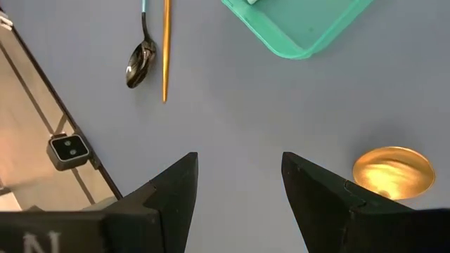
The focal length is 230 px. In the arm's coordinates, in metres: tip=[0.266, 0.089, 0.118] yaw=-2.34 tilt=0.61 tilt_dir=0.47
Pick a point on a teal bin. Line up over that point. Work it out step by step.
Teal bin: pixel (296, 25)
Going straight down, the gripper lands at: (307, 126)
Gap right in the picture: about -0.013 m
Gap up in the picture: about 0.087 m
Picture right, in the arm's axes = (cos(yaw), sin(yaw)) = (cos(-2.34), sin(-2.34)) = (-0.696, -0.718)
Picture up, in the arm's axes = (-sin(yaw), cos(yaw)) = (0.718, -0.696)
Move = gap right * picture right + gap up * picture up = -0.013 * (-0.696, -0.718) + 0.087 * (0.718, -0.696) = (0.072, -0.051) m
New position = tip + move = (0.266, 0.089) + (0.072, -0.051) = (0.338, 0.038) m
Distance to move = sqrt(0.072^2 + (-0.051)^2) = 0.088 m
Lined up before the move (within 0.02 m)? 0.088 >= 0.02, so no
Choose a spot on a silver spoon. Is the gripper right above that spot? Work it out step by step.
Silver spoon: pixel (139, 63)
Going straight down, the gripper lands at: (307, 126)
Gap right in the picture: about -0.186 m
Gap up in the picture: about 0.061 m
Picture right, in the arm's axes = (cos(yaw), sin(yaw)) = (cos(-2.34), sin(-2.34)) = (-0.696, -0.718)
Picture up, in the arm's axes = (-sin(yaw), cos(yaw)) = (0.718, -0.696)
Move = gap right * picture right + gap up * picture up = -0.186 * (-0.696, -0.718) + 0.061 * (0.718, -0.696) = (0.173, 0.091) m
New position = tip + move = (0.266, 0.089) + (0.173, 0.091) = (0.439, 0.180) m
Distance to move = sqrt(0.173^2 + 0.091^2) = 0.195 m
Lined up (within 0.02 m)? 0.195 >= 0.02, so no
